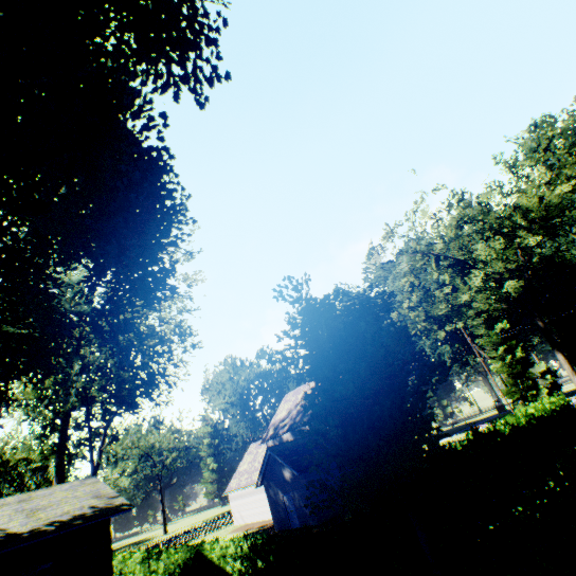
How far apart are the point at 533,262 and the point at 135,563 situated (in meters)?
42.0

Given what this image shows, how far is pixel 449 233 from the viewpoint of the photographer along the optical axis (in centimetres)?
2797

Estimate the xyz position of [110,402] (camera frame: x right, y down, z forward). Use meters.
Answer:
(-16.77, 10.85, 31.16)

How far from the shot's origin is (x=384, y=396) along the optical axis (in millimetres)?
8577

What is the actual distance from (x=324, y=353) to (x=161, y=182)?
11.2 m

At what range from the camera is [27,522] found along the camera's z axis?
42.8ft

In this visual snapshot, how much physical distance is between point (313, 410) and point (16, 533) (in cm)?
1279

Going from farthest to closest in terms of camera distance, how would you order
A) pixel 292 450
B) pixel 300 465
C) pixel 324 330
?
pixel 292 450 > pixel 300 465 > pixel 324 330

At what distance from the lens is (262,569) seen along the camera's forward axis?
9585 millimetres

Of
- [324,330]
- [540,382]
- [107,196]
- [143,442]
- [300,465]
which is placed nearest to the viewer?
[324,330]

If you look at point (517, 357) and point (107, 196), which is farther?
point (517, 357)

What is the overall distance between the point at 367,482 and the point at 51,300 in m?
15.4

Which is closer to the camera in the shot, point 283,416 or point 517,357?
point 283,416

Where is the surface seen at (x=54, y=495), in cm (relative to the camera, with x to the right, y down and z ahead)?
(-1141, 1011, 1602)

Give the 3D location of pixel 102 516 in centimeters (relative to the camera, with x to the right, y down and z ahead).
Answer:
(-741, 908, 1318)

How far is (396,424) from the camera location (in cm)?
818

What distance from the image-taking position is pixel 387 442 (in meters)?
8.51

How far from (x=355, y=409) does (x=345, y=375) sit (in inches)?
68.4

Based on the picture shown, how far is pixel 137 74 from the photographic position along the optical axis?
11.6 meters

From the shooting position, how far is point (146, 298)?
45.8 feet

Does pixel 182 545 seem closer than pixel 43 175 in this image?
No

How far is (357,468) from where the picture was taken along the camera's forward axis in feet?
27.0

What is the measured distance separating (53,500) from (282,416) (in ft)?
80.1
